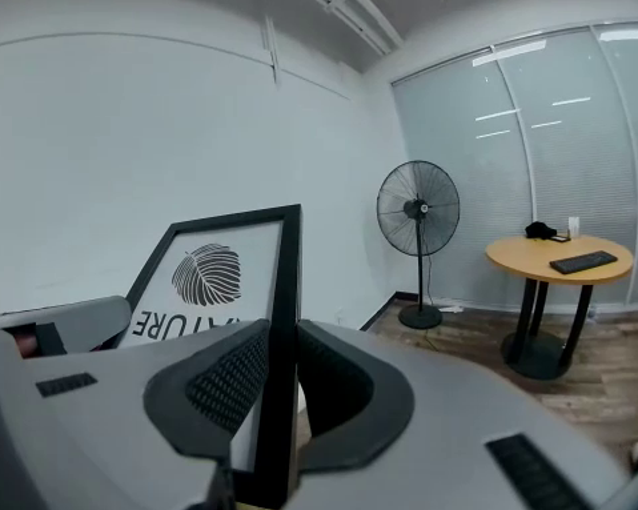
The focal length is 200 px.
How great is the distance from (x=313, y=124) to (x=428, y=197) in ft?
3.68

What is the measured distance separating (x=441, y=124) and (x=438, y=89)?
344 millimetres

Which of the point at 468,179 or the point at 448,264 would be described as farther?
the point at 448,264

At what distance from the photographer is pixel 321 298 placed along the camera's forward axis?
138.9 centimetres

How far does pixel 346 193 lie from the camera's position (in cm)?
155.0

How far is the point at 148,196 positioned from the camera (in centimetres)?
58.7

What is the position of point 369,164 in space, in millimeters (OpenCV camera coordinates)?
(512, -859, 1824)

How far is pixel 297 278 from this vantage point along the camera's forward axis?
131 mm

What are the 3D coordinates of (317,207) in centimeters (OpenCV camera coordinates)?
(-0.5, -31.6, 130.9)

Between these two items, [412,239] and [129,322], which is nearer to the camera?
[129,322]

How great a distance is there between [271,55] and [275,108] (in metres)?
0.44

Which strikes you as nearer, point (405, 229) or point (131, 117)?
point (131, 117)

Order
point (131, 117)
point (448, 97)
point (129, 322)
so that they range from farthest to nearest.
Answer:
point (448, 97), point (131, 117), point (129, 322)

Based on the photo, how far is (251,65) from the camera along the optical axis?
32.45 inches

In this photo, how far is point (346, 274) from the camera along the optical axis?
62.88 inches

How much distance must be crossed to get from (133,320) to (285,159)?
115.0 centimetres

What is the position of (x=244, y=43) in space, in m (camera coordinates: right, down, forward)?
(-0.406, -1.282, 0.760)

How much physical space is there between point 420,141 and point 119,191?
2317 millimetres

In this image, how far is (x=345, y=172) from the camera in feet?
5.02

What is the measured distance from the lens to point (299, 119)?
1.14m

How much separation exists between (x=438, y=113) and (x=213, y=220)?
7.350ft

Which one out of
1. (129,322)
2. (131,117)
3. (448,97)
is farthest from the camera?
(448,97)

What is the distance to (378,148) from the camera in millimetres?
1985
